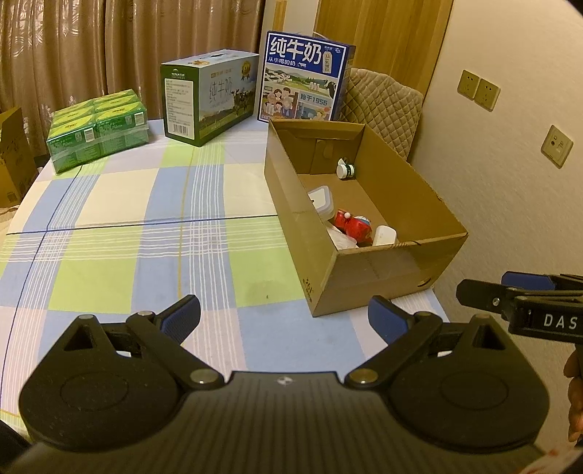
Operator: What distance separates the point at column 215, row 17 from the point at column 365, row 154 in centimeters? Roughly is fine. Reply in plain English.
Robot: Going straight from the point at column 215, row 17 to the point at column 365, row 154 covers 122 centimeters.
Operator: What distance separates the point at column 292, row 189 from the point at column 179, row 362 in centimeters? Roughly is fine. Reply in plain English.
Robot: Going straight from the point at column 292, row 189 to the point at column 179, row 362 covers 32 centimeters.
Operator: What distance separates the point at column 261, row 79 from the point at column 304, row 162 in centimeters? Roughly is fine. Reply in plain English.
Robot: Going straight from the point at column 261, row 79 to the point at column 304, row 162 covers 35 centimeters.
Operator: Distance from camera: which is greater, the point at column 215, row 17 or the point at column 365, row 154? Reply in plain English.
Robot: Between the point at column 215, row 17 and the point at column 365, row 154, the greater distance from the camera belongs to the point at column 215, row 17.
